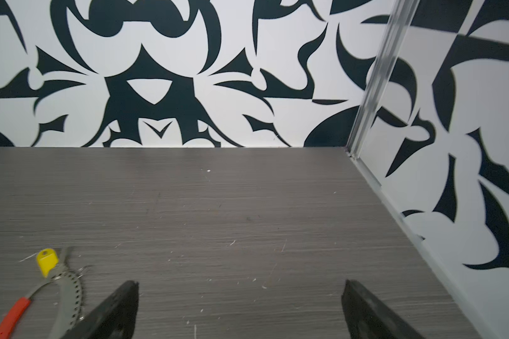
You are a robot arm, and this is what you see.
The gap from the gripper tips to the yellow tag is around 396 mm.
